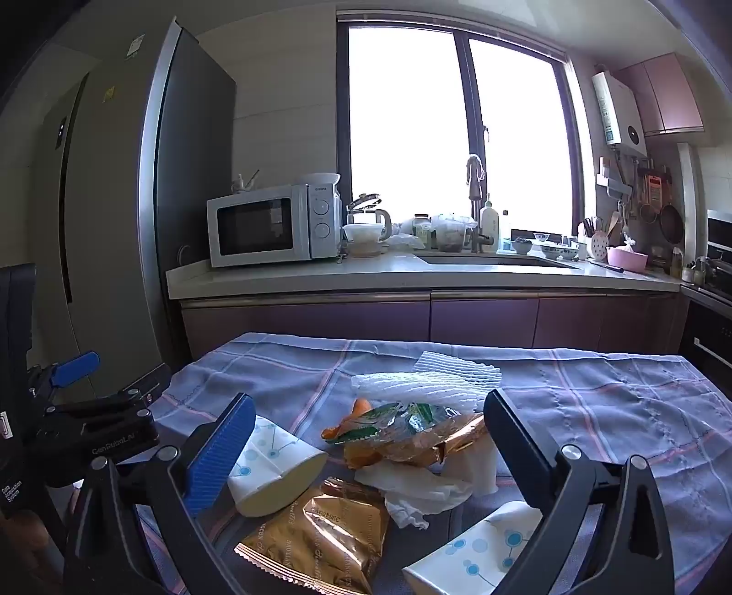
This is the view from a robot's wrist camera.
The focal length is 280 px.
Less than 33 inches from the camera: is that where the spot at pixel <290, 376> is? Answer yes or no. Yes
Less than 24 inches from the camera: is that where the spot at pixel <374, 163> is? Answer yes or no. No
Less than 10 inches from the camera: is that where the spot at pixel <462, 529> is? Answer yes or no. Yes
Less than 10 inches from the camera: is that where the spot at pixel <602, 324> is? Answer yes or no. No
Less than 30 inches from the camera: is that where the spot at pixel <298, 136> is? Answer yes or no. No
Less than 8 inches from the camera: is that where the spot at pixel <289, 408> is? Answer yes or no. No
